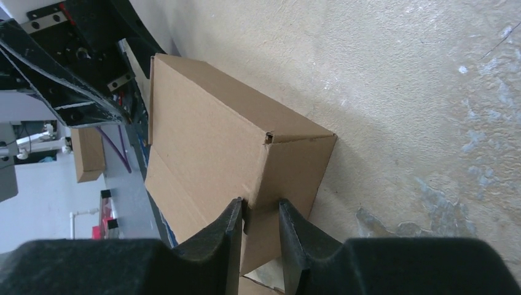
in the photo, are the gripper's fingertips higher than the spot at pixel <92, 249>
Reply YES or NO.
YES
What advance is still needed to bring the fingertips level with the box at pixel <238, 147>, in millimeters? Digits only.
18
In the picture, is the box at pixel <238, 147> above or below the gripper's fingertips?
above
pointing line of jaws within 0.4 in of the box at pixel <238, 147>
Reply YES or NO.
NO
